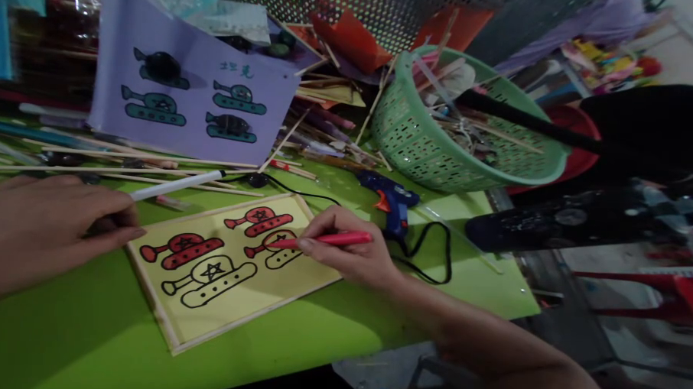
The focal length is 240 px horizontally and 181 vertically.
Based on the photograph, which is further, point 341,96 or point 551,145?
point 551,145

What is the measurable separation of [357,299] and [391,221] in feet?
0.457

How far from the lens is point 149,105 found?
205mm

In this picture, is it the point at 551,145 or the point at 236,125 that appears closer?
the point at 236,125

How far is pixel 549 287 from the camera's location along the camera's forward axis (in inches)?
21.03

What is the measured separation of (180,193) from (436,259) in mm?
355

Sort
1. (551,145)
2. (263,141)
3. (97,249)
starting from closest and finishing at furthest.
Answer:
(97,249)
(263,141)
(551,145)

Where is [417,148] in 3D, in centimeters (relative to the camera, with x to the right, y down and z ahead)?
(8.7, -7.8, 36.4)

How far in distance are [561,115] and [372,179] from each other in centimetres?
115.0

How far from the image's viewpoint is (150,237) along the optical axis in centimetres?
18.4

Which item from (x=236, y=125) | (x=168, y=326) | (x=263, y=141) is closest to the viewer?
(x=168, y=326)

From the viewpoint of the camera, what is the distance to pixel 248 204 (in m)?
0.254

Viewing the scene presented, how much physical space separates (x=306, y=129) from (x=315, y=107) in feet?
0.148

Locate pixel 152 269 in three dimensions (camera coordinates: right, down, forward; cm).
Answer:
(-17.0, 8.8, 17.2)

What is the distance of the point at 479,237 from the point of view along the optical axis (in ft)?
1.417

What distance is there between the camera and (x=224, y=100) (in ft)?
0.799

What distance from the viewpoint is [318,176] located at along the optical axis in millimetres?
338

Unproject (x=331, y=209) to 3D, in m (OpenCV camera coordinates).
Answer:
(-0.014, 0.018, 0.220)

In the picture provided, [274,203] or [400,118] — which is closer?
[274,203]

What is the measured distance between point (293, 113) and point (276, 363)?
0.388 m

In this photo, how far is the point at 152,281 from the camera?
0.549 feet

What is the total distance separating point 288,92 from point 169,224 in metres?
0.227

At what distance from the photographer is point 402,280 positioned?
0.805 feet
